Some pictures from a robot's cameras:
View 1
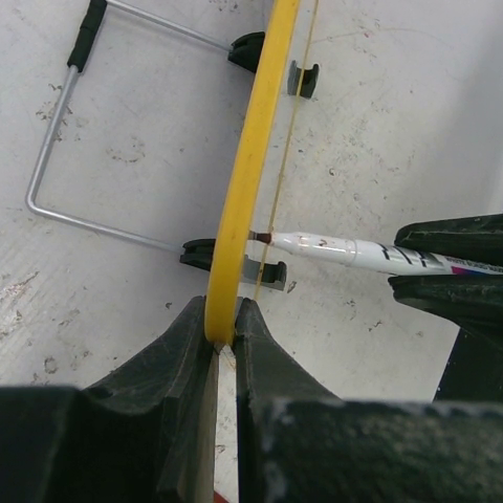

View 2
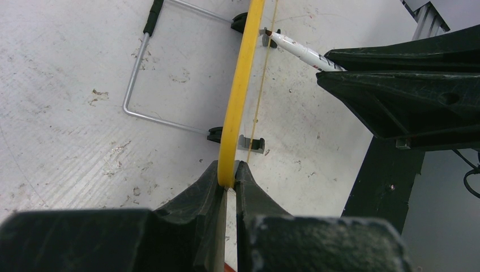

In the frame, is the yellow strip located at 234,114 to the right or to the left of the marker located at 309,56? Left.
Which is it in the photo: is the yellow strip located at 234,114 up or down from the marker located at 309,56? Down.
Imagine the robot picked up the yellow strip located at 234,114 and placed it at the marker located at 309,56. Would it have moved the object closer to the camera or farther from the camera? Farther.
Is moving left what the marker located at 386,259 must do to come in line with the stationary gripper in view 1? Yep.
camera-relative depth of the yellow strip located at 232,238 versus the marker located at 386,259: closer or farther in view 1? Closer.
